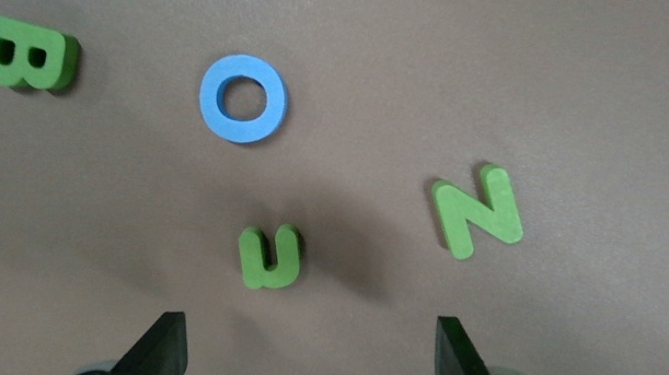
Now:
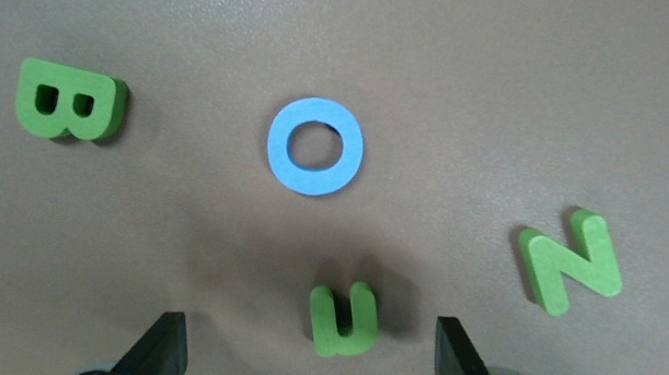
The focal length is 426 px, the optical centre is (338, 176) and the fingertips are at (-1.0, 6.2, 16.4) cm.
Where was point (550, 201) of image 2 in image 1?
[458, 155]
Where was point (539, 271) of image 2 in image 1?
[446, 218]
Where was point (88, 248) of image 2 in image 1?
[46, 187]
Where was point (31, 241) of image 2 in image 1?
out of view
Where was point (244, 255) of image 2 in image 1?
[182, 196]
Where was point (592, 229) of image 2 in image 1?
[495, 180]
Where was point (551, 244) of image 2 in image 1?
[457, 193]
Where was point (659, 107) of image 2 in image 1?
[561, 69]
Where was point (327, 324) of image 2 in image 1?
[254, 261]
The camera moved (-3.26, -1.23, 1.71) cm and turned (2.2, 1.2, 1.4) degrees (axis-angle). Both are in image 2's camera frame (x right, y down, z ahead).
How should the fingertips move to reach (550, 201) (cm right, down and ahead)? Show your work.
Match in image 1: (458, 155)
Lens distortion: small
With the camera's turn undone = (458, 155) rotated by (-2.2, -1.2, -1.4) degrees = (448, 169)
Parallax in x = 448 − 550 = -102 px
Pixels from centre = 448 − 338 = 110 px
Depth = (focal length × move right − pixels from centre × move ahead) / parallax = (426 × (-3.26) − 110 × 1.71) / (-102) = (-1388.76 − 188.1) / (-102) = -1576.86 / (-102) = 15.5 cm
Right of the camera = (x − centre x) × depth / focal length = (550 − 338) × 15.5 / 426 = 7.7 cm
Down from the camera = (y − centre y) × depth / focal length = (201 − 176) × 15.5 / 426 = 0.9 cm
From the fingertips = (right, down, depth) − fingertips = (7.7, 0.9, 15.5) − (-1.0, 6.2, 16.4) = (8.7, -5.3, -0.9) cm
Would closing now pinch that exact spot? no
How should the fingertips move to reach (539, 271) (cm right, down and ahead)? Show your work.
Match in image 1: (446, 218)
Lens distortion: small
With the camera's turn undone = (446, 218) rotated by (-2.2, -1.2, -1.4) degrees = (438, 232)
Parallax in x = 438 − 539 = -101 px
Pixels from centre = 438 − 338 = 100 px
Depth = (focal length × move right − pixels from centre × move ahead) / parallax = (426 × (-3.26) − 100 × 1.71) / (-101) = (-1388.76 − 171) / (-101) = -1559.76 / (-101) = 15.4 cm
Right of the camera = (x − centre x) × depth / focal length = (539 − 338) × 15.4 / 426 = 7.3 cm
Down from the camera = (y − centre y) × depth / focal length = (271 − 176) × 15.4 / 426 = 3.4 cm
From the fingertips = (right, down, depth) − fingertips = (7.3, 3.4, 15.4) − (-1.0, 6.2, 16.4) = (8.3, -2.8, -1.0) cm
Would closing now pinch that exact spot? no
